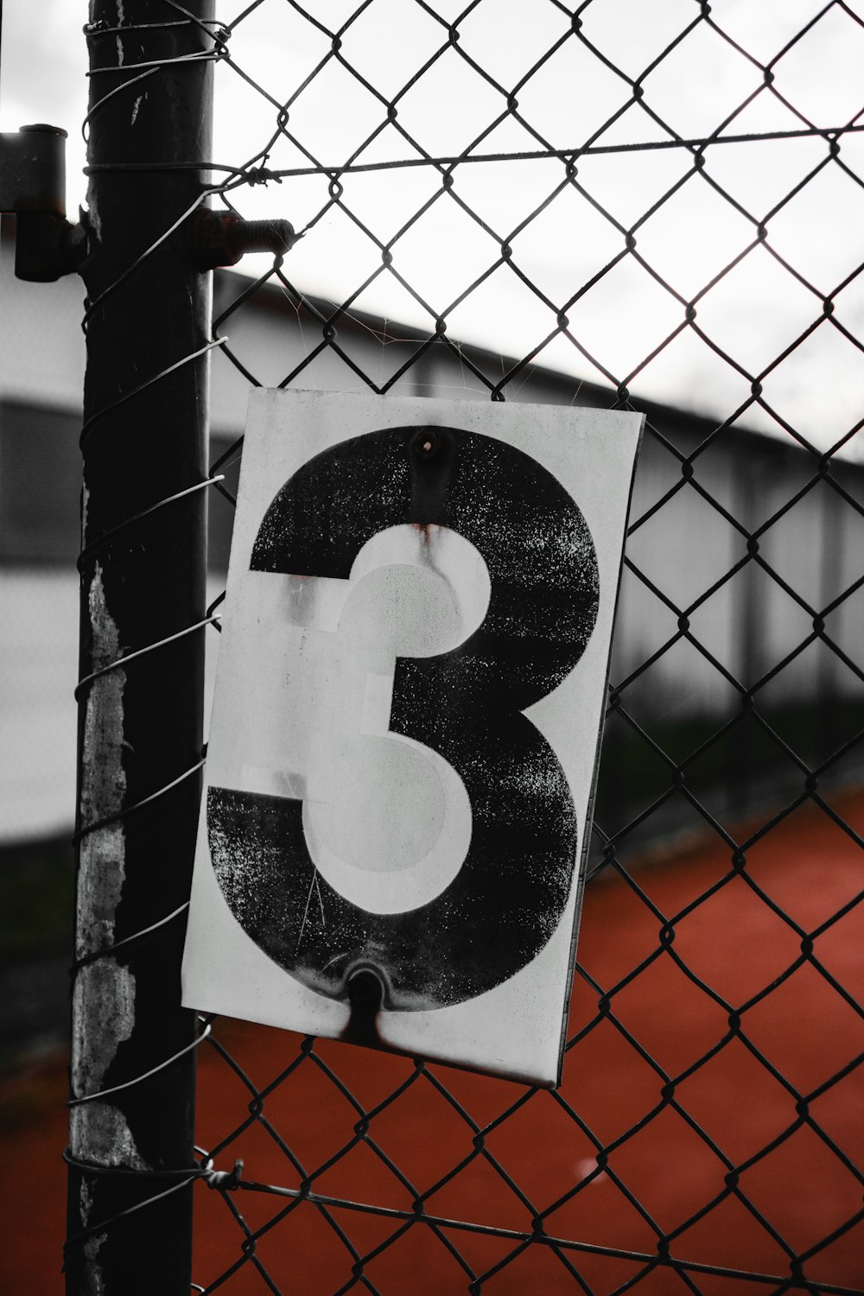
How much distance separates the camera from the rusted bolt seen at <238, 238>, in cm?
Answer:
76.1 cm
In this picture, how far from the camera is the black number 3 seen at <433, 715>, in cm?
Answer:
74.2 cm
Tell me how far into the scene the point at <180, 952> sits, measured from the camera. Measure in cm.
Answer:
78.1 cm
Estimate how far the point at <328, 466> lies from the rusted bolt seen at <238, 238> in the physical scene. Measure in cm.
Answer:
12.5 cm
Please give distance of the point at <534, 920> from the black number 3 seen at <433, 715>. Measure in cm.
Answer:
11.2 cm
Estimate depth: the point at <328, 466>. Measure in cm.
Answer:
76.9 cm
